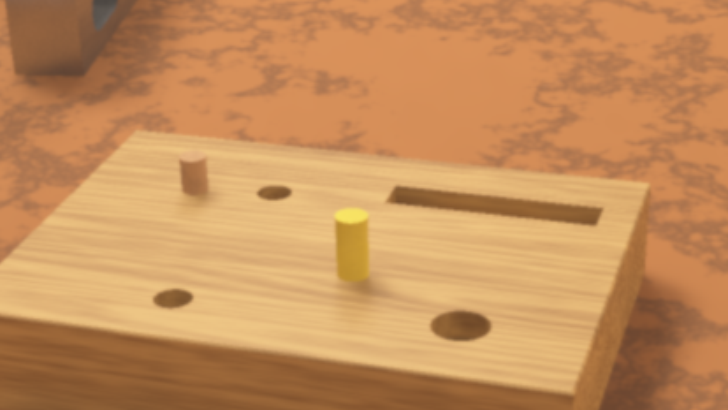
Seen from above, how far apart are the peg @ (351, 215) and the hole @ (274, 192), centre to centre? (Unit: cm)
4.9
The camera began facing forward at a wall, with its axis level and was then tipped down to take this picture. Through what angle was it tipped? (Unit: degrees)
26
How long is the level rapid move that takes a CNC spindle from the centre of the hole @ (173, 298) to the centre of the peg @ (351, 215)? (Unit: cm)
4.2
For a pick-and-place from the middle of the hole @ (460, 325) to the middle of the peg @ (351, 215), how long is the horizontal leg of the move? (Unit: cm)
3.4
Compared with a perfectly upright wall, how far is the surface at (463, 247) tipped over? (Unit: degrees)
90
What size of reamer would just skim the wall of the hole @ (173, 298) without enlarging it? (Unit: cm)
0.9
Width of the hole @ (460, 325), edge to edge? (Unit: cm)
1.3
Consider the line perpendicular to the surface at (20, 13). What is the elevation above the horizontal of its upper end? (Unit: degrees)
0
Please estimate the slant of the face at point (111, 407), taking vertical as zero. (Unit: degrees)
0
